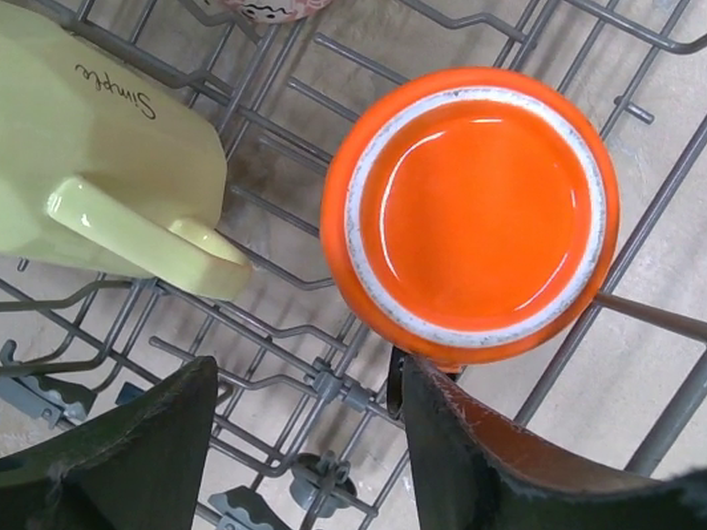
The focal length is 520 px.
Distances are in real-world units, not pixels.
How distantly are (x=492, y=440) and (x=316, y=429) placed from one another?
0.671ft

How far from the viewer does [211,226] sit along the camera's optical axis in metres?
0.221

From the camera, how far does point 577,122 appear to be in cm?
13.7

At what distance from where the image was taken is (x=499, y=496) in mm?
63

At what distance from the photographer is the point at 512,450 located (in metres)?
0.079

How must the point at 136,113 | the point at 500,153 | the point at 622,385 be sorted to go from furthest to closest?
the point at 622,385
the point at 136,113
the point at 500,153

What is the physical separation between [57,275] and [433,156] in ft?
0.789

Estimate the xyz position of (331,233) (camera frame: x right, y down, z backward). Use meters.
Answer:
(-0.006, -0.009, -0.141)

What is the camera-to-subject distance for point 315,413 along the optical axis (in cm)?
23.3

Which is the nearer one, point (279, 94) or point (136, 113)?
point (136, 113)

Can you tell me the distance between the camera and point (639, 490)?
41mm

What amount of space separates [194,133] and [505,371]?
0.191 metres

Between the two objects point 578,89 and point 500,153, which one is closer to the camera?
point 500,153

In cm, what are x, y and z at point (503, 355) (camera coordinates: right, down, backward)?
(4.2, 2.5, -14.4)

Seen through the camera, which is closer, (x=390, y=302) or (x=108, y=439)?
(x=108, y=439)

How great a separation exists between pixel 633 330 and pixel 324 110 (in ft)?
0.635

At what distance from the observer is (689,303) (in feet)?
0.860

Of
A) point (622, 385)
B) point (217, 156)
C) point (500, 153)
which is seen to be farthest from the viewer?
point (622, 385)

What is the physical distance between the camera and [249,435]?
262 millimetres

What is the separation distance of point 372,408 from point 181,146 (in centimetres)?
13.9

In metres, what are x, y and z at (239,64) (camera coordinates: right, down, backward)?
(-0.059, -0.103, -0.267)

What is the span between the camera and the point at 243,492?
0.699 feet

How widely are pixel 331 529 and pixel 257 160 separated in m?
0.207
